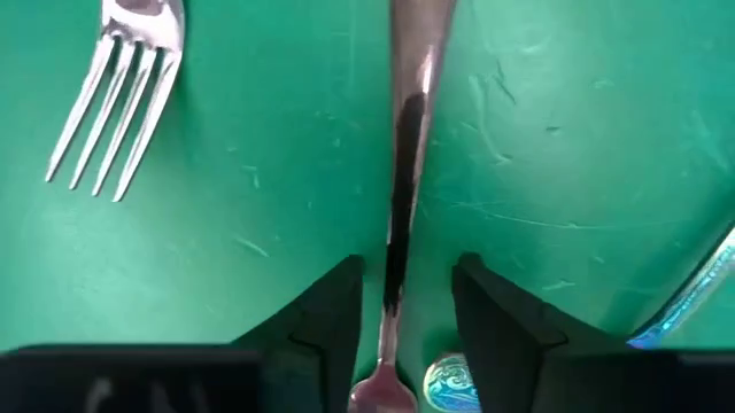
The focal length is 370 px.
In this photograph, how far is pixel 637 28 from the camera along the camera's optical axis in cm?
8.0

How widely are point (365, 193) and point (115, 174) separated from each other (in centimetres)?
7.0

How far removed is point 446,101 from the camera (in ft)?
0.288

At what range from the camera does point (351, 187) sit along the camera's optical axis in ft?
0.313

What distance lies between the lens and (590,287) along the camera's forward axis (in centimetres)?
9.4

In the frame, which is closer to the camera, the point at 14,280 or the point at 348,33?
the point at 348,33

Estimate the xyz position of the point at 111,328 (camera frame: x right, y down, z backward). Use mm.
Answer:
(-80, 38, -115)

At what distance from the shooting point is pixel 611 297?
94 millimetres

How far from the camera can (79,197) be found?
106 millimetres

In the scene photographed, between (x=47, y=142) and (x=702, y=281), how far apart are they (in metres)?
0.174

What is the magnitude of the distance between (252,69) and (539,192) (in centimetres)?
7.6

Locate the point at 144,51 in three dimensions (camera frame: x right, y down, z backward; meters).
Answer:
(-0.057, -0.040, -0.093)

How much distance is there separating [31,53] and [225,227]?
0.223 ft

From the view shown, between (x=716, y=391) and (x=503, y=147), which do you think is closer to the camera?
(x=716, y=391)

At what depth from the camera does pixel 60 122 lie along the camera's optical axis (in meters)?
0.101

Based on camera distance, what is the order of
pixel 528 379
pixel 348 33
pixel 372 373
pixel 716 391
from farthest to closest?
pixel 372 373
pixel 348 33
pixel 528 379
pixel 716 391

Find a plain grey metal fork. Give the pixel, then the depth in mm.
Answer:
(404, 172), 93 mm

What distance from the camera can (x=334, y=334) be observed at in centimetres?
6.7
